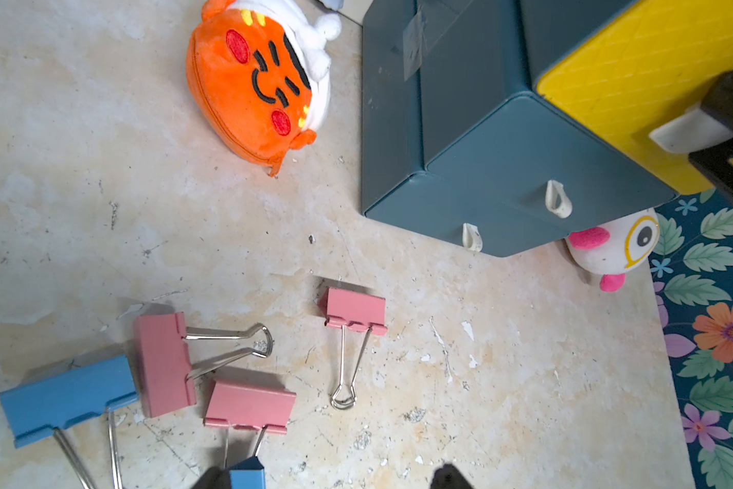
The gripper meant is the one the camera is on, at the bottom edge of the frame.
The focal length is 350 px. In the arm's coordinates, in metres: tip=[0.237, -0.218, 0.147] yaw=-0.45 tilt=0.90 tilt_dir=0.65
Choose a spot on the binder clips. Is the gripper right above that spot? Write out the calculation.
Binder clips: pixel (249, 406)
Where the gripper would land: (224, 438)
Gap right in the image ≈ 0.010 m
Gap up in the image ≈ 0.017 m
Image right, in the arm's axes = (cos(yaw), sin(yaw)) = (cos(-0.45), sin(-0.45)) = (0.900, -0.435)
Image up, in the arm's axes = (-sin(yaw), cos(yaw)) = (0.435, 0.900)
Move = gap right × image right + gap up × image up = 0.010 × (0.900, -0.435) + 0.017 × (0.435, 0.900) = (0.016, 0.011) m
New position = tip + move = (0.237, -0.218) + (0.016, 0.011) = (0.253, -0.207) m
Length of the move = √(0.016² + 0.011²) = 0.019 m
Lined up (within 0.02 m)? 0.019 < 0.02, so yes
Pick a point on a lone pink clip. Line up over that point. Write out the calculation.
Lone pink clip: pixel (354, 308)
Where the gripper would land: (224, 438)
Gap right in the image ≈ 0.080 m
Gap up in the image ≈ 0.080 m
Image right, in the arm's axes = (cos(yaw), sin(yaw)) = (cos(-0.45), sin(-0.45)) = (0.900, -0.435)
Image up, in the arm's axes = (-sin(yaw), cos(yaw)) = (0.435, 0.900)
Move = gap right × image right + gap up × image up = 0.080 × (0.900, -0.435) + 0.080 × (0.435, 0.900) = (0.107, 0.037) m
New position = tip + move = (0.237, -0.218) + (0.107, 0.037) = (0.344, -0.181) m
Length of the move = √(0.107² + 0.037²) = 0.113 m
Lined up to begin with (within 0.02 m)? 0.113 ≥ 0.02, so no
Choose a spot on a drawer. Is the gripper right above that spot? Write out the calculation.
Drawer: pixel (475, 136)
Where the gripper would land: (224, 438)
Gap right in the image ≈ 0.101 m
Gap up in the image ≈ 0.157 m
Image right, in the arm's axes = (cos(yaw), sin(yaw)) = (cos(-0.45), sin(-0.45)) = (0.900, -0.435)
Image up, in the arm's axes = (-sin(yaw), cos(yaw)) = (0.435, 0.900)
Move = gap right × image right + gap up × image up = 0.101 × (0.900, -0.435) + 0.157 × (0.435, 0.900) = (0.159, 0.097) m
New position = tip + move = (0.237, -0.218) + (0.159, 0.097) = (0.396, -0.121) m
Length of the move = √(0.159² + 0.097²) = 0.186 m
Lined up (within 0.02 m)? 0.186 ≥ 0.02, so no
